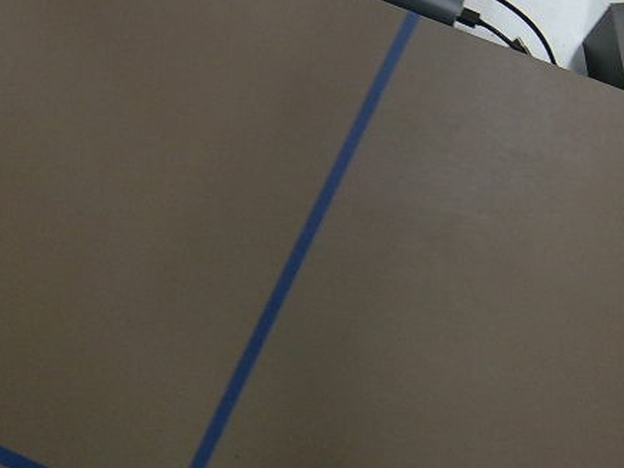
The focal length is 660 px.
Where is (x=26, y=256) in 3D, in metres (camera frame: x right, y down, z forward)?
(-0.197, 0.015, 0.474)

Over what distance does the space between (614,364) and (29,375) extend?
15.42 inches

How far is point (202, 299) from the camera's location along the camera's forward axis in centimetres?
46.2

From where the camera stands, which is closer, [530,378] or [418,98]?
[530,378]

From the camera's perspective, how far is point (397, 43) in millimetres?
489

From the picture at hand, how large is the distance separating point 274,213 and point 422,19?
18.8cm

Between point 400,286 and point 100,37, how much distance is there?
0.290 meters

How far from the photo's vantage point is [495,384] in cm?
44.1

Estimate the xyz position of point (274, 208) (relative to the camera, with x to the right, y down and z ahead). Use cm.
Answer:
(-2.7, -1.8, 47.1)

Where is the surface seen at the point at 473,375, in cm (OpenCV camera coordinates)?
(10.8, 9.5, 44.3)

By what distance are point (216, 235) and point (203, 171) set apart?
4.8 cm

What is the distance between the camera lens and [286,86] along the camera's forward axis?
487 millimetres

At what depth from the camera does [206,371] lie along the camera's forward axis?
453mm

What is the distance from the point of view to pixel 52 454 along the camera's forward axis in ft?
1.473

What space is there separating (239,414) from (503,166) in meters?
0.250

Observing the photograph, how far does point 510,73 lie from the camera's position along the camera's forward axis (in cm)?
48.0

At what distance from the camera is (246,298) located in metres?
0.461

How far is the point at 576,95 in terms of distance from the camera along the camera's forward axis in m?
0.475

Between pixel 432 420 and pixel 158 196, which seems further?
pixel 158 196

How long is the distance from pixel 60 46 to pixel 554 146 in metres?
0.374

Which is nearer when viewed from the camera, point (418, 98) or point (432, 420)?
point (432, 420)
